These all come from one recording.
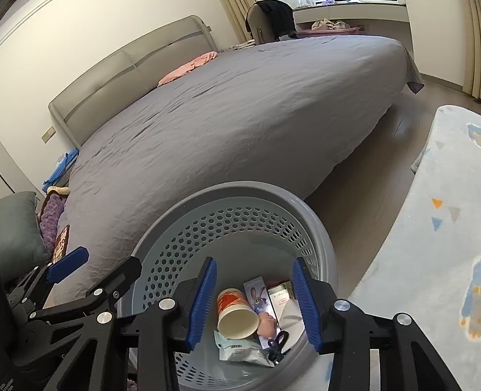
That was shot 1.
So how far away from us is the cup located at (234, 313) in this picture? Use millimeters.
Around 317 mm.
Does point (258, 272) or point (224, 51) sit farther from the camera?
Point (224, 51).
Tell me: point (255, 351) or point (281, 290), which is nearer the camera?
Point (255, 351).
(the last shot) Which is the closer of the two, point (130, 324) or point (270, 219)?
Point (130, 324).
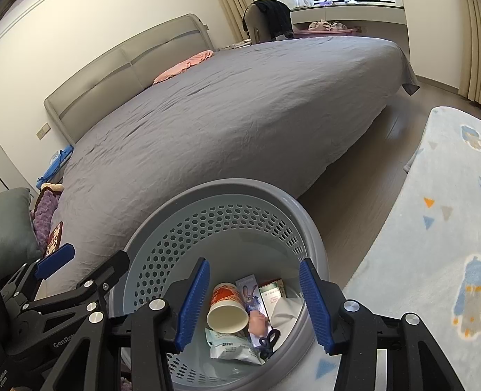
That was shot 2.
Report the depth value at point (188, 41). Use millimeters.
Around 1878 mm.
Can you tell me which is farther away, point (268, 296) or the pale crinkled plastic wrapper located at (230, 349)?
Point (268, 296).
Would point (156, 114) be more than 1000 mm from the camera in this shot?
No.
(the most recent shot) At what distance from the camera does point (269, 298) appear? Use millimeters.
Around 359 mm.
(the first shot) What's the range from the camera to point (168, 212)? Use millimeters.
Around 297 mm.
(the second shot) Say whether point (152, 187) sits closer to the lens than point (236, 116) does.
Yes.
